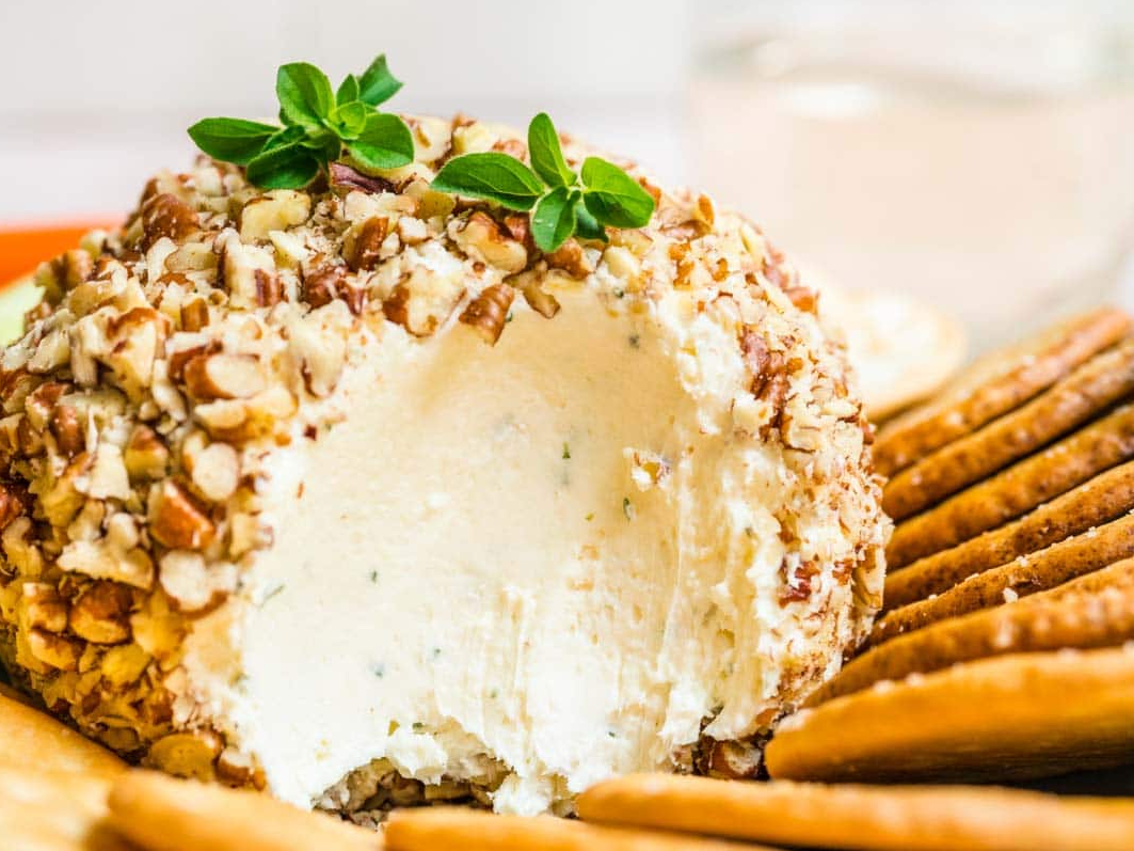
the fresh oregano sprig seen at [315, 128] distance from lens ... 32.9 cm
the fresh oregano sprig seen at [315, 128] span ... 2.3 cm
